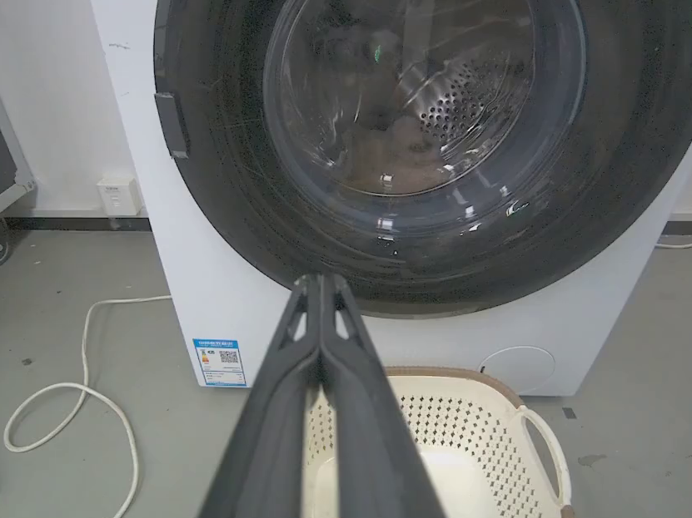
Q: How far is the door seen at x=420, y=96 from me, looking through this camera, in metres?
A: 0.438 m.
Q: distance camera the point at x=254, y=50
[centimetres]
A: 38.0 cm.
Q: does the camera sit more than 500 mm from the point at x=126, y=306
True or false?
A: True.
